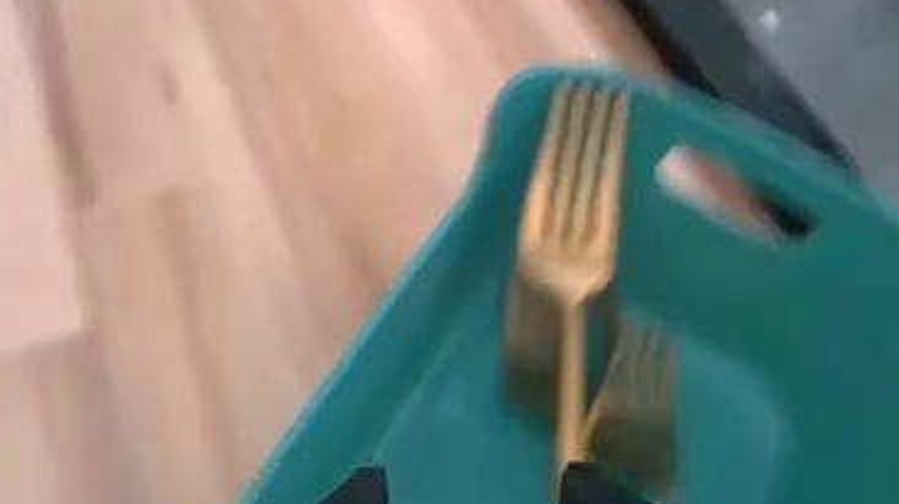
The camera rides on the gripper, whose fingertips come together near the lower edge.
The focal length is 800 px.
[request] After a 300 millimetres push forward along its pointing axis, is the end effector still shy of the gold fork at <567, 267>? True or false?
[reply] false
[request] How far away is the teal bin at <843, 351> from the hand's fingertips? Measure in mm.
[reply] 178
[request] Tell me the sideways distance I'd have to cover to line up with the gold fork at <567, 267>. Measure in mm. Positive means right.
[reply] +35
